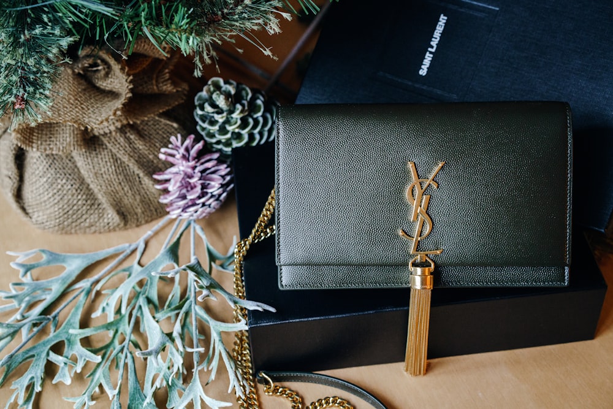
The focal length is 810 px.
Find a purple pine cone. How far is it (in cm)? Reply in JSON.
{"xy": [192, 179], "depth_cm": 68.2}
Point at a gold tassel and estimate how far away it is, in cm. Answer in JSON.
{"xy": [419, 316], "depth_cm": 59.5}
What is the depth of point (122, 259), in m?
0.707
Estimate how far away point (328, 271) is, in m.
0.600
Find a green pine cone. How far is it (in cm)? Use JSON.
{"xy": [233, 116], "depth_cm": 69.8}
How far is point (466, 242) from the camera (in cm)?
58.5
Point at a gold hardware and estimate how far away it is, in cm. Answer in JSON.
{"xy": [419, 274], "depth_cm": 58.3}
